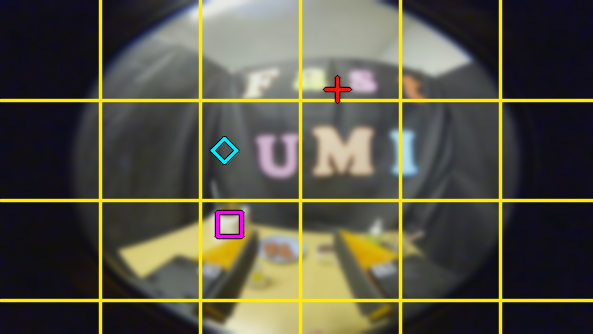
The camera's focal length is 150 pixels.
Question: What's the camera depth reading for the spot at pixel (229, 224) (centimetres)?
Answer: 50.6 centimetres

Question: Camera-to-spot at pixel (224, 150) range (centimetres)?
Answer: 102.9 centimetres

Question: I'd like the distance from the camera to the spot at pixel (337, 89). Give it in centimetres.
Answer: 78.2 centimetres

